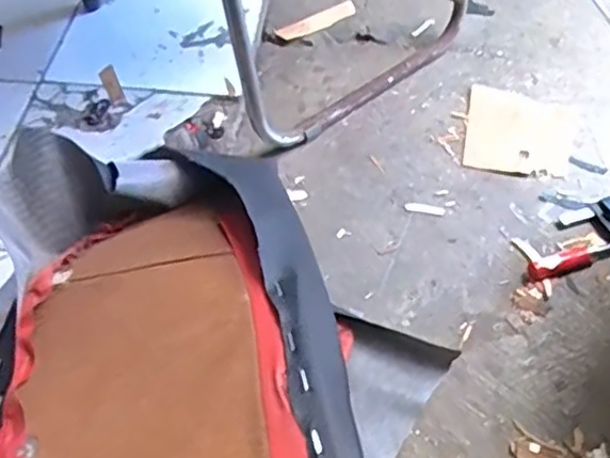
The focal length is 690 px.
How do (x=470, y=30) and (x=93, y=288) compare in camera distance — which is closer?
(x=93, y=288)

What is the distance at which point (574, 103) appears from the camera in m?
1.00

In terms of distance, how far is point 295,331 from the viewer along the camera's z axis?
33.0 cm

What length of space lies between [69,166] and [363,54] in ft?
2.38

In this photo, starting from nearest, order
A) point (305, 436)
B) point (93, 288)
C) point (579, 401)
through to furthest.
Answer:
point (305, 436), point (93, 288), point (579, 401)

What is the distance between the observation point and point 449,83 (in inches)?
40.64

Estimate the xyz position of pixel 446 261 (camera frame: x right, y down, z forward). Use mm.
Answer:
(174, 39, 843)

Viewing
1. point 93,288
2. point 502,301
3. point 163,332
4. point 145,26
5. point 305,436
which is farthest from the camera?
point 145,26

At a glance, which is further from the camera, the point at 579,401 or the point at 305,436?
the point at 579,401

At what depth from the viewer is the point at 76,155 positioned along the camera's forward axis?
0.43 metres

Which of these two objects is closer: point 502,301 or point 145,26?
point 502,301

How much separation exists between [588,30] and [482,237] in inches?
18.48

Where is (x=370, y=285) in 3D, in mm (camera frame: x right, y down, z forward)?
(79, 67, 825)

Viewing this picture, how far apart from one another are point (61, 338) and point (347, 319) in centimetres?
43.5

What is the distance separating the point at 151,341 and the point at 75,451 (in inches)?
2.36

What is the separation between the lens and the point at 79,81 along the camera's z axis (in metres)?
1.02

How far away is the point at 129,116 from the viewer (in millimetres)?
984

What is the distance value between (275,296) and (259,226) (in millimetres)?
47

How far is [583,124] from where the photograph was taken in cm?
97.7

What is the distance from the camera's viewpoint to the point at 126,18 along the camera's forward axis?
111.6 centimetres

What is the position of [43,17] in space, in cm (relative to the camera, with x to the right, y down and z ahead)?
(-40.9, -33.1, 110.1)

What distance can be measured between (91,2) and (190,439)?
0.96 m

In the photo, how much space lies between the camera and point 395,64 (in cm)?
105.7
